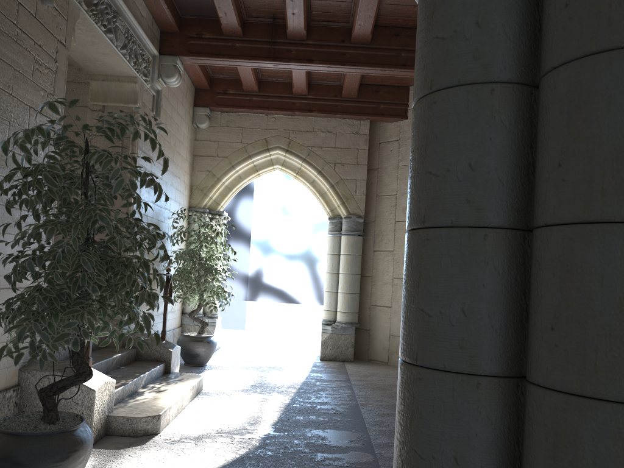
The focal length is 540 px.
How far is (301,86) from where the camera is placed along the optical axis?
6184mm

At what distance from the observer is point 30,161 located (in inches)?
88.7

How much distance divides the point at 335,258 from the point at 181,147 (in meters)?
2.22

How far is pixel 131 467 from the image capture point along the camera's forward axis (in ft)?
8.56

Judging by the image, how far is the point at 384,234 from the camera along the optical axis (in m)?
6.58

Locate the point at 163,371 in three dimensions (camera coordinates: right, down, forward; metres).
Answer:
(-1.21, 0.91, 4.37)

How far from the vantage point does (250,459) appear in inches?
111

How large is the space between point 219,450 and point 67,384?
106 centimetres

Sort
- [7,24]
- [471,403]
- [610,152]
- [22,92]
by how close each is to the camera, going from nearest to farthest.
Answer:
1. [610,152]
2. [471,403]
3. [7,24]
4. [22,92]

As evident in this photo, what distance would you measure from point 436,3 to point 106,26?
11.1 ft

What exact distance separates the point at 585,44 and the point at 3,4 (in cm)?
273

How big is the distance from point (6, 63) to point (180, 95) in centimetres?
333

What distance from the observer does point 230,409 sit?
3.85 metres

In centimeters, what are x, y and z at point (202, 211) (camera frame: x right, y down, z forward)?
(-133, -57, 653)

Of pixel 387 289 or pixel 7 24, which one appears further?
pixel 387 289

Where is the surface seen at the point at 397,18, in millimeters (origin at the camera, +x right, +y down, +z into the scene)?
(760, -2152, 4828)

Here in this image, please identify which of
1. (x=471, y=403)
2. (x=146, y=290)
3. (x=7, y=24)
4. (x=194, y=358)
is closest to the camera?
(x=471, y=403)

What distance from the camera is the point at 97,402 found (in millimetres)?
2922

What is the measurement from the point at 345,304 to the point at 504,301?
5657 millimetres

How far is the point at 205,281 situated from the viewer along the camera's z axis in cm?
529

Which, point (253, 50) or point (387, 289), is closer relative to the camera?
point (253, 50)

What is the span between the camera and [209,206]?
669 cm

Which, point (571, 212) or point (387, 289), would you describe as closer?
point (571, 212)
